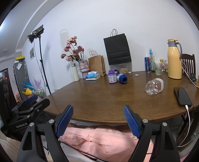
The toppled blue bottle at pixel column 122, row 78 appears at a camera distance of 0.483 meters.
For the brown table at pixel column 99, row 97 versus the purple jar at pixel column 112, row 78, the deeper object is the purple jar.
In the real scene, the brown table at pixel column 99, row 97 and the toppled blue bottle at pixel column 122, row 78 are separated by 0.206 meters, point to point.
Judging by eye, the spot at pixel column 83, row 58 is 1.014 meters from the camera.
The photo places the spot at pixel column 154, row 106 at a depth of 0.217 meters.
The spot at pixel column 45, row 33 lies at roughly 1.094 meters from the camera.
Looking at the spot at pixel column 157, row 90 and the spot at pixel column 68, row 49, what sits nearer the lens is the spot at pixel column 157, row 90.
